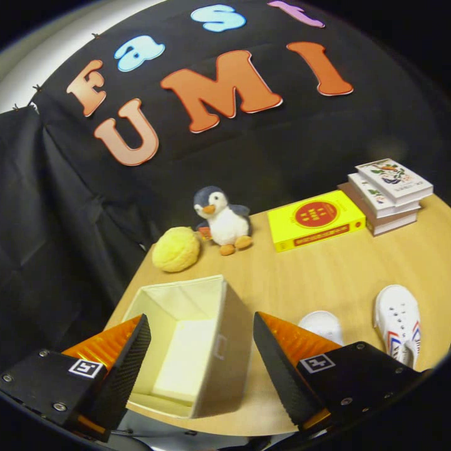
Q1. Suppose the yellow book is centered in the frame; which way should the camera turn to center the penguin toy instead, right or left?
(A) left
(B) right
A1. A

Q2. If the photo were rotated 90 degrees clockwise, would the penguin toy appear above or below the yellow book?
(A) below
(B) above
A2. B

